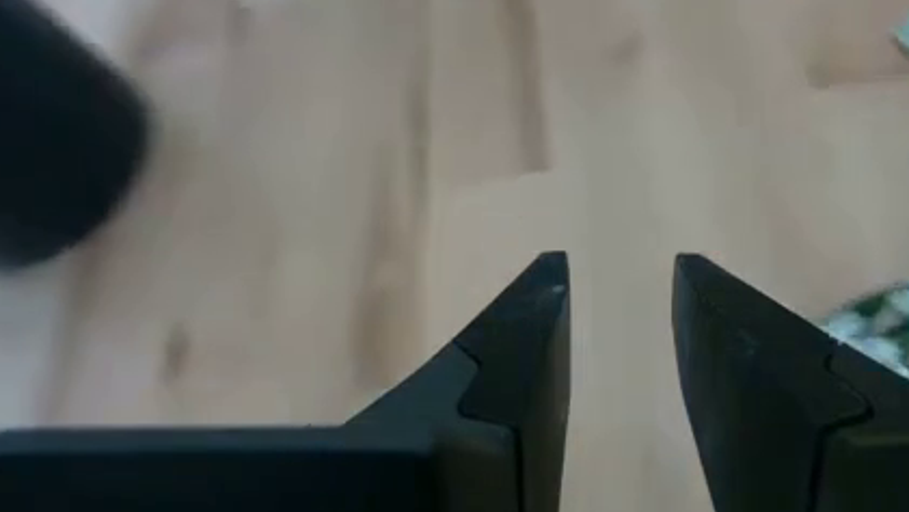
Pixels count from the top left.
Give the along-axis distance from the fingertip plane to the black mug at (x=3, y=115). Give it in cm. 10.7
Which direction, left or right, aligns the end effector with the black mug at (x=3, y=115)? left
